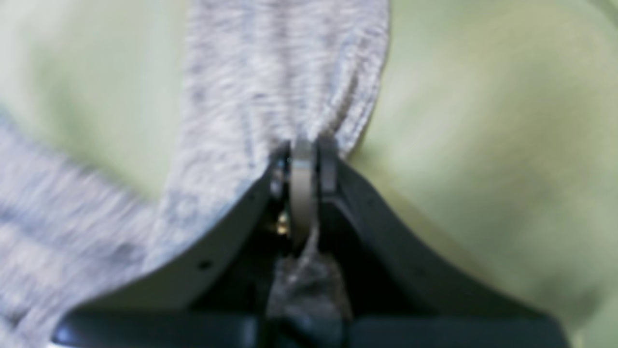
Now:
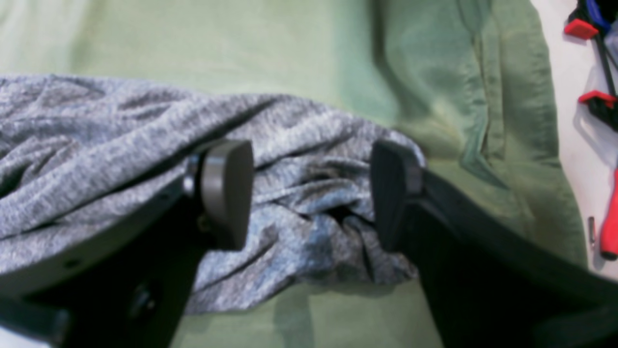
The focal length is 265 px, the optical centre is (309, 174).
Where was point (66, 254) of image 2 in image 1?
on the gripper
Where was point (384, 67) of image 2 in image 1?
out of view
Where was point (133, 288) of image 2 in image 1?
on the gripper
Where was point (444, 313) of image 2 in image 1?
on the gripper
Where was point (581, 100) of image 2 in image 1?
out of view
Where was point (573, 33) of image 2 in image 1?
out of view
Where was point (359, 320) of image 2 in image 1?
out of view
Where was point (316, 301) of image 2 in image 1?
out of view
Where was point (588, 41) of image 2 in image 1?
out of view
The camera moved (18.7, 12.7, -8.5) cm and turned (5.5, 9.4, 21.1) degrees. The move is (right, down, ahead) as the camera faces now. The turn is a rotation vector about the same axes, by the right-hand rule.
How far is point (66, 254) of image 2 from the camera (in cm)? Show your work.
Same point in image 1: it moves with the camera, so can't triangulate
Depth ≈ 5.5 cm
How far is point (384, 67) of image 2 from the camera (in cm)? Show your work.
Same point in image 1: out of view, so can't triangulate
Depth ≈ 22.1 cm
